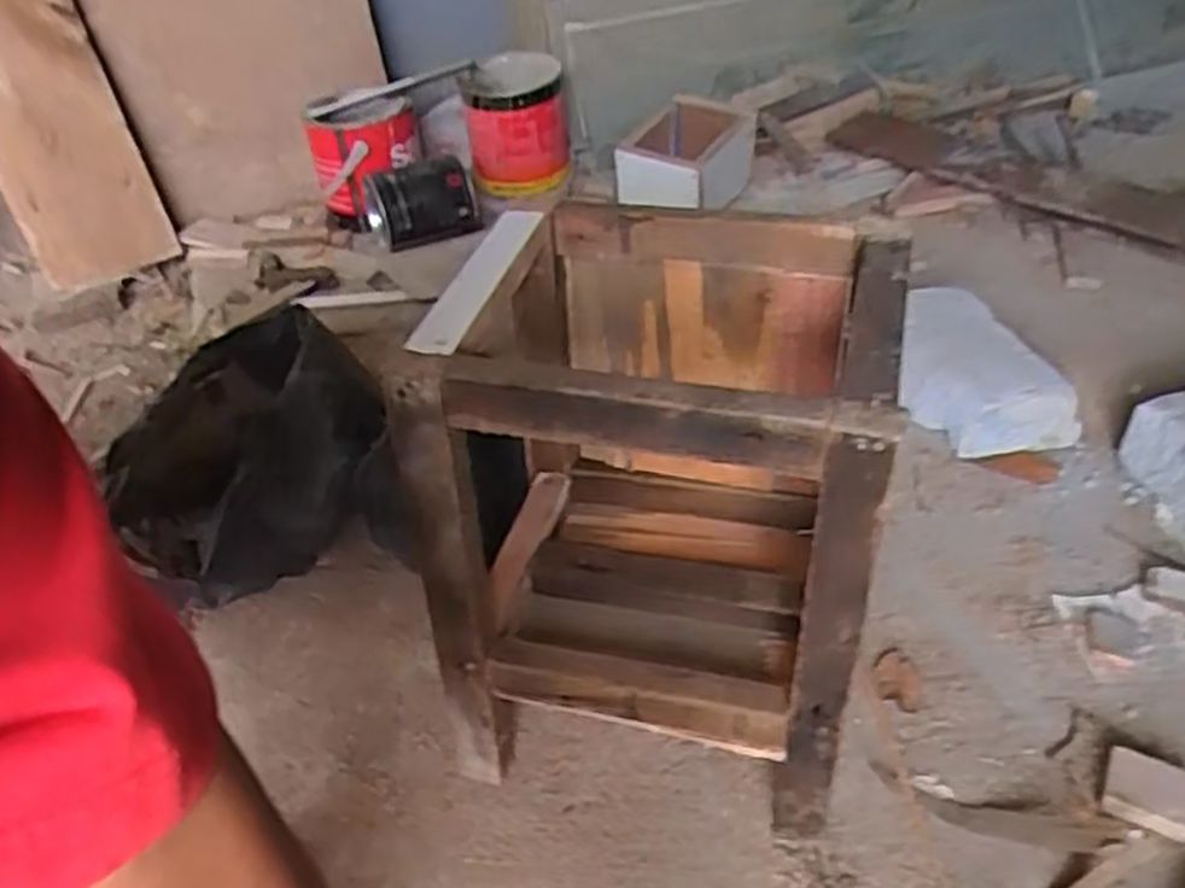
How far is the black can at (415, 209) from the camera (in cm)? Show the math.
Edges: (363, 223), (476, 195)
Actual size ≈ 15.7 cm
Apparent size = √((476 − 363)² + (223 − 195)²) = 116 px
Focal length ≈ 960 px
Depth = focal length × actual size ÷ apparent size = 960 × 15.7 ÷ 116 = 129.9 cm
